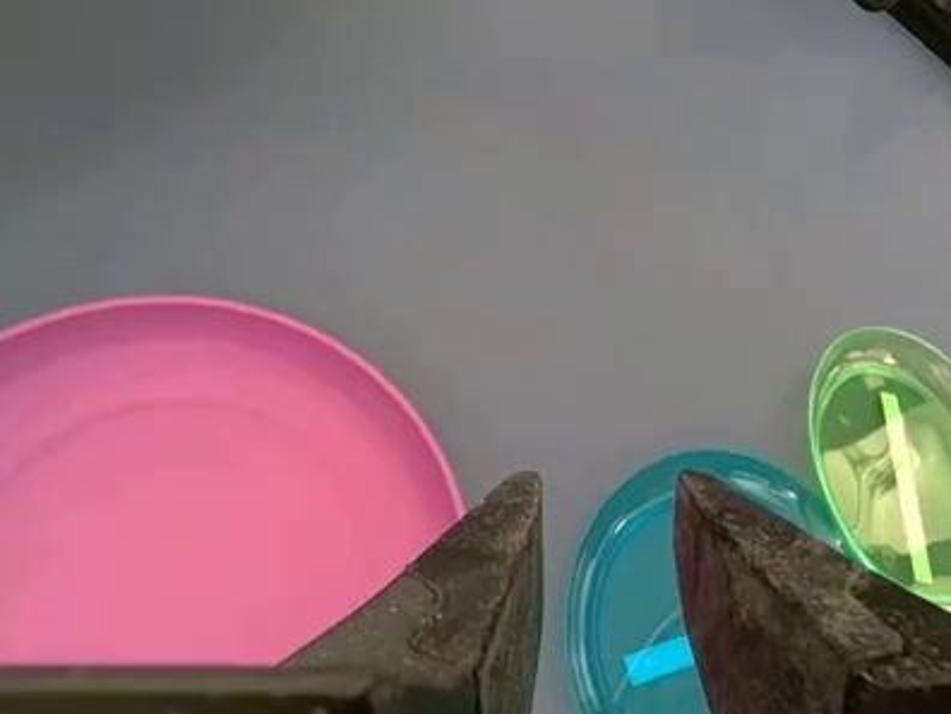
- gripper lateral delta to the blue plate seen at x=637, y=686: Right: 25 mm
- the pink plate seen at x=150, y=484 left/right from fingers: Left: 142 mm
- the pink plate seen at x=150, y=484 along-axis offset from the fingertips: 134 mm
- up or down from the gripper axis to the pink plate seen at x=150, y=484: Down
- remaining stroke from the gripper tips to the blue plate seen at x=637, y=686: 144 mm
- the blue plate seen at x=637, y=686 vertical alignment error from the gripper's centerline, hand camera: Down: 155 mm
